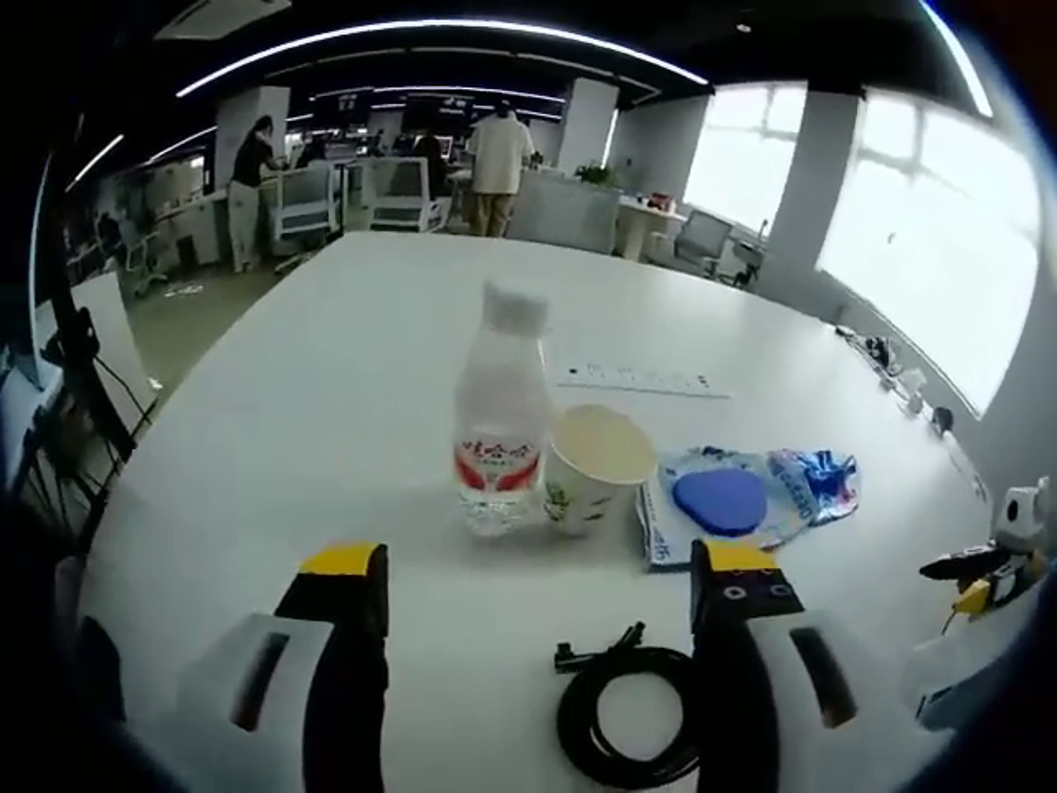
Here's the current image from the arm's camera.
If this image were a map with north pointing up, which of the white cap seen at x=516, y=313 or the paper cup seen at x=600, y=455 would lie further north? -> the white cap
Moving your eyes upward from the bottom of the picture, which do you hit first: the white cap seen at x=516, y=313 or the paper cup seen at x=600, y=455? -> the paper cup
